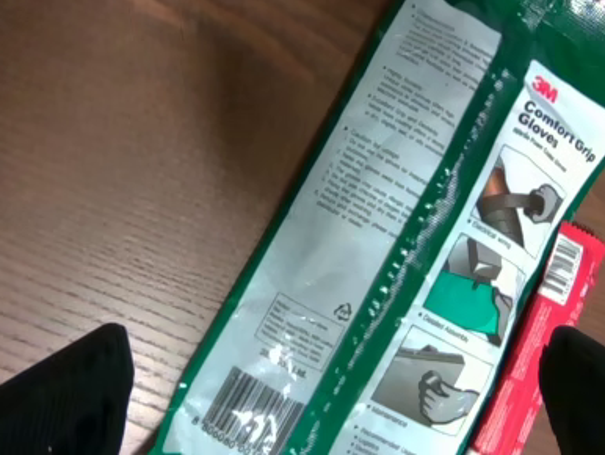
1. To centre the green glove package located at x=508, y=71 by trimming the frame, which side should I trim, right or left?
Left.
2. Hand placement for shoving the red packet located at x=577, y=251 toward the gripper: left or right side of it, from the camera's view?
Right.
3. Is the green glove package located at x=508, y=71 inside a full-height crop that spans from the image's right edge to the gripper?
Yes.
